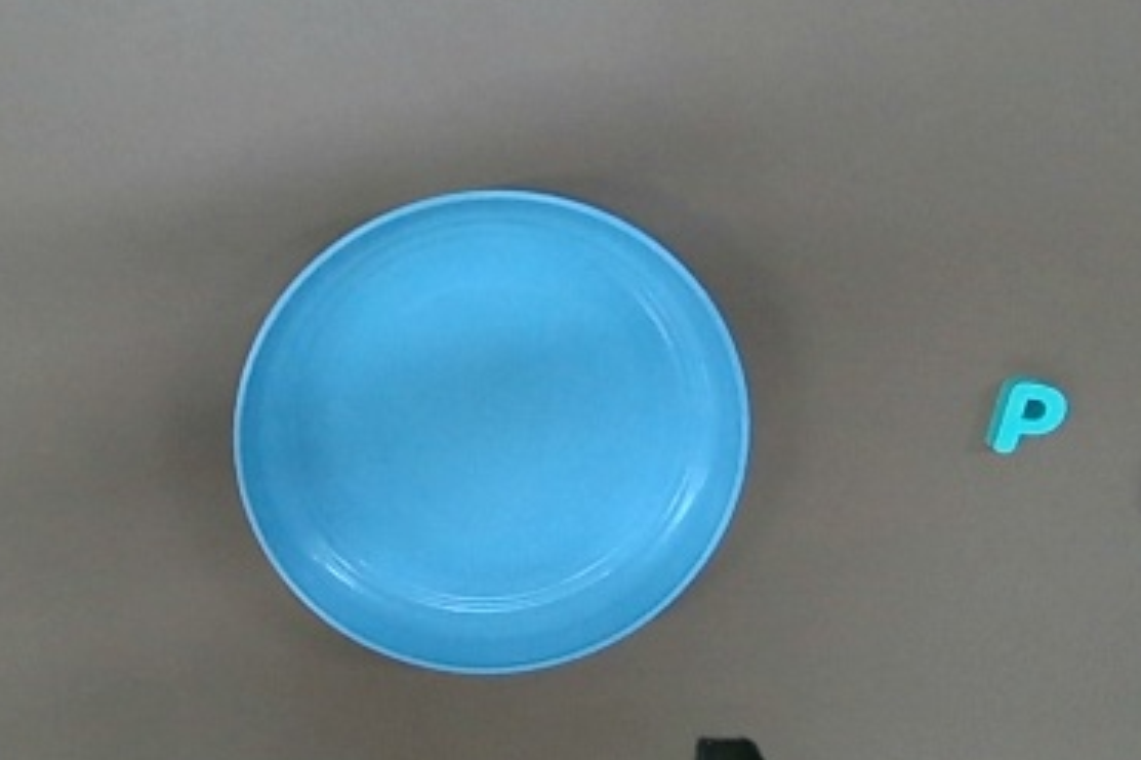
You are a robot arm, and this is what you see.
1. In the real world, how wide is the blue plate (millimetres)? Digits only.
198
